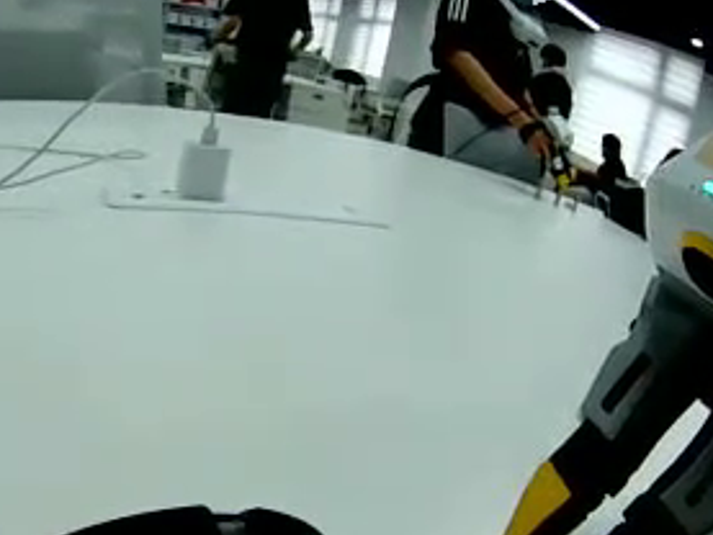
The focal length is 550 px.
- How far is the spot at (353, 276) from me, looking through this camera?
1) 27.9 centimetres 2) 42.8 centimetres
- 2)
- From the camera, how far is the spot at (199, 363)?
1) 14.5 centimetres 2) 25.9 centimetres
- 2)
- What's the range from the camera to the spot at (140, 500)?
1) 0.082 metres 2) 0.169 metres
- 2)
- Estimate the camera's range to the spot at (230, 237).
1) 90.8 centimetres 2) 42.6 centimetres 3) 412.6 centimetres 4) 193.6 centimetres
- 2)
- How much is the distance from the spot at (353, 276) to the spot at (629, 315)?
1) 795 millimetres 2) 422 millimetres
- 2)
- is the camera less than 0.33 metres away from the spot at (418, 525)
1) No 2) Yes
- 2)
